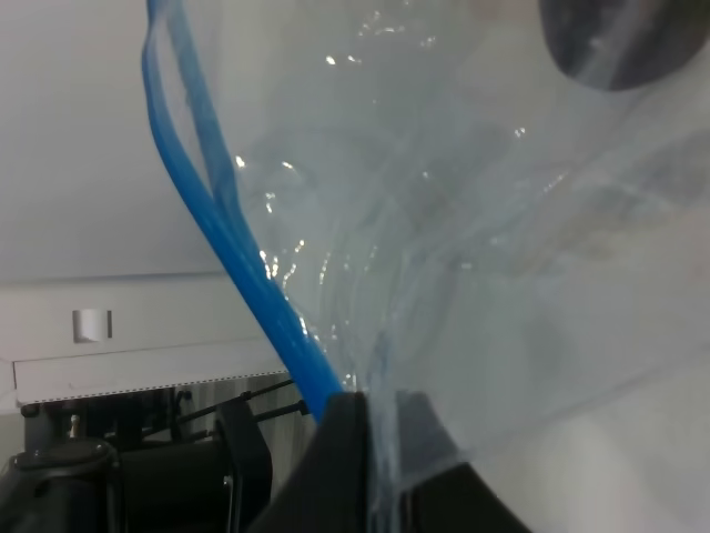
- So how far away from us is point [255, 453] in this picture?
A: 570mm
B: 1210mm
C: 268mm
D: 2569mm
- A
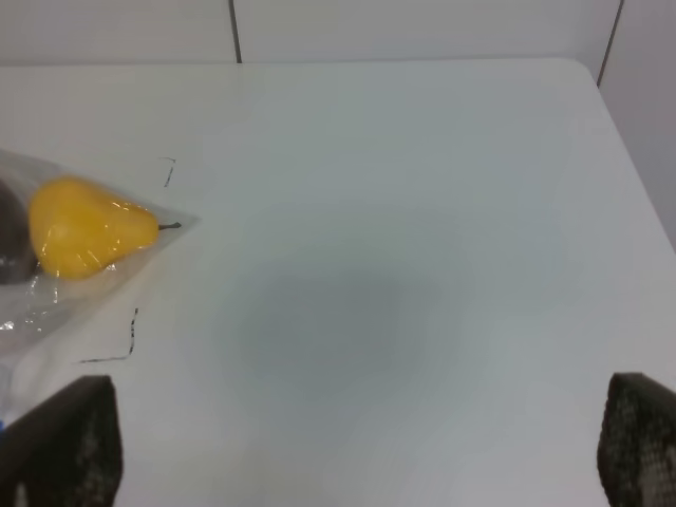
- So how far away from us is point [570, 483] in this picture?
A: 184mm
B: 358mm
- B
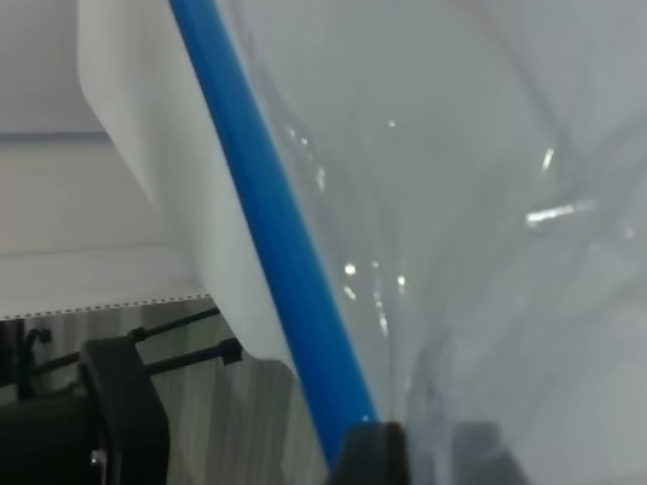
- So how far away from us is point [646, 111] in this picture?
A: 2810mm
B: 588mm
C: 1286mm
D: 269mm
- D
